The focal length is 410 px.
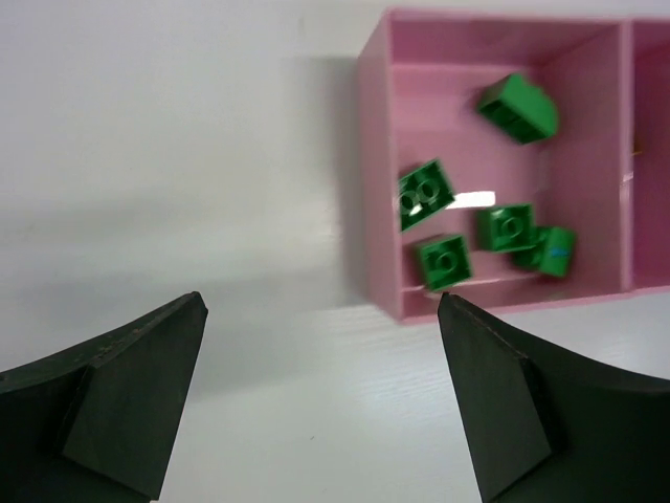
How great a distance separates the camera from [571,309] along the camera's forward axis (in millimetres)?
324

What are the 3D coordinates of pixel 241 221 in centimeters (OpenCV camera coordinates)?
(-6.5, -2.0, 27.1)

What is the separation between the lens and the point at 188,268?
0.266m

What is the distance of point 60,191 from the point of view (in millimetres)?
249

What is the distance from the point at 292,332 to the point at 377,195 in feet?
0.361

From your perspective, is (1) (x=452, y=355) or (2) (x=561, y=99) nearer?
(1) (x=452, y=355)

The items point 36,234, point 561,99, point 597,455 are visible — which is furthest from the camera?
point 561,99

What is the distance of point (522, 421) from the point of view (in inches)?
3.32

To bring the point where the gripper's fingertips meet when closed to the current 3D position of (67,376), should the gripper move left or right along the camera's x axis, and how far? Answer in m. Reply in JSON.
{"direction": "left", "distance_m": 0.045}

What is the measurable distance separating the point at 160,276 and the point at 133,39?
0.487ft

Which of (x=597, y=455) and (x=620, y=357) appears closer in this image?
(x=597, y=455)

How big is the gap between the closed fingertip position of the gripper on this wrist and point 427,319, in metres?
0.089

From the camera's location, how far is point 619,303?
332 millimetres

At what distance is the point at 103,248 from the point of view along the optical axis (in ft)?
0.837

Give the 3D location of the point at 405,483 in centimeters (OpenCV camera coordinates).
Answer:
(5.0, 17.2, 30.3)

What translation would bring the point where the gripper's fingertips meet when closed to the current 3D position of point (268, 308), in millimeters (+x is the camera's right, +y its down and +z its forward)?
(-41, 20, 128)

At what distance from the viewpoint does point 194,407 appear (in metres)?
0.271

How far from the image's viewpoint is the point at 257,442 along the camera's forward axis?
0.280m

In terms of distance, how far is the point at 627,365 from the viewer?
0.337 meters

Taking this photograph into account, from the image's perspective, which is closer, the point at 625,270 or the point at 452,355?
the point at 452,355

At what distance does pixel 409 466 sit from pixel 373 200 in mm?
199

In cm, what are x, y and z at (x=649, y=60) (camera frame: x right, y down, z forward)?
(22.8, -14.0, 29.8)

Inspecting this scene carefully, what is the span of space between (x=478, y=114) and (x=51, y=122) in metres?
0.281

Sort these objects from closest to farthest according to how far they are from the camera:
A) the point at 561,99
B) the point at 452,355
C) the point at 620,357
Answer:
the point at 452,355 → the point at 561,99 → the point at 620,357

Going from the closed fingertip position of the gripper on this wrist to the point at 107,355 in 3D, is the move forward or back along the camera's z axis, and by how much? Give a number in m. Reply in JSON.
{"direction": "back", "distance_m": 0.059}

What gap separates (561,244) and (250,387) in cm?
23.4

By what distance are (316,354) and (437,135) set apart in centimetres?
17.6
